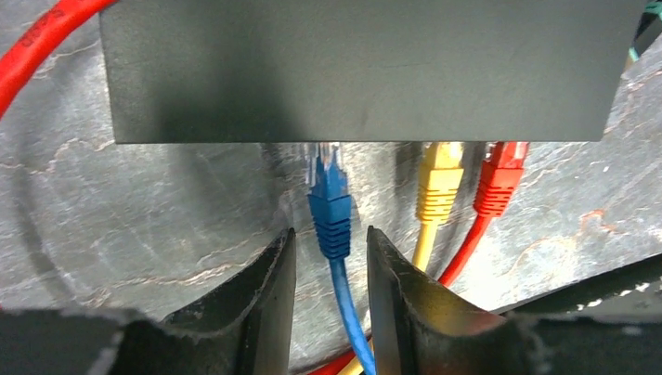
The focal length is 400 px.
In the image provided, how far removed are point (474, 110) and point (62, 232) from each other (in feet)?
0.45

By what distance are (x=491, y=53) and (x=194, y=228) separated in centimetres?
11.2

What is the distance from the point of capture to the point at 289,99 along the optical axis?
0.353 ft

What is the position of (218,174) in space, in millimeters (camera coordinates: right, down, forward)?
(-38, -4, 136)

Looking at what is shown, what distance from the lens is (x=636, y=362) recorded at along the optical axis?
3.1 centimetres

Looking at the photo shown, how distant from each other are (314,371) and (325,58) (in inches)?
5.37

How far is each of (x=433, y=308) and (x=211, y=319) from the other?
42mm

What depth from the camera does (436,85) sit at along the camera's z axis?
0.12m

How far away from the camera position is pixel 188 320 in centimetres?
7.1

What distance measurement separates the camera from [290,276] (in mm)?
120

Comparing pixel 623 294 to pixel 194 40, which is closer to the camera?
pixel 194 40

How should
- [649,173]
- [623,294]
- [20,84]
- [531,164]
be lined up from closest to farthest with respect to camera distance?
1. [20,84]
2. [531,164]
3. [649,173]
4. [623,294]

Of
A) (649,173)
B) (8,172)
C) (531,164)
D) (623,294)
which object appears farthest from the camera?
(623,294)

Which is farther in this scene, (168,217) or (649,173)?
(649,173)

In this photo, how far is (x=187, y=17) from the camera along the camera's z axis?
0.09m

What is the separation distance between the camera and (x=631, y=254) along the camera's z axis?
21.3 centimetres

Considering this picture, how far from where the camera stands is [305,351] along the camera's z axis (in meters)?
0.18

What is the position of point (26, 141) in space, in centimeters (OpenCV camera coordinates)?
(-8.9, -1.3, 11.8)

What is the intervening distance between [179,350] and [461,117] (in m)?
0.11

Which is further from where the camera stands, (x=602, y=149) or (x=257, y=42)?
(x=602, y=149)

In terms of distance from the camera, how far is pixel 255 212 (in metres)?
0.14

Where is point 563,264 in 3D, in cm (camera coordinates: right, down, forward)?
(11.8, 3.9, 20.0)
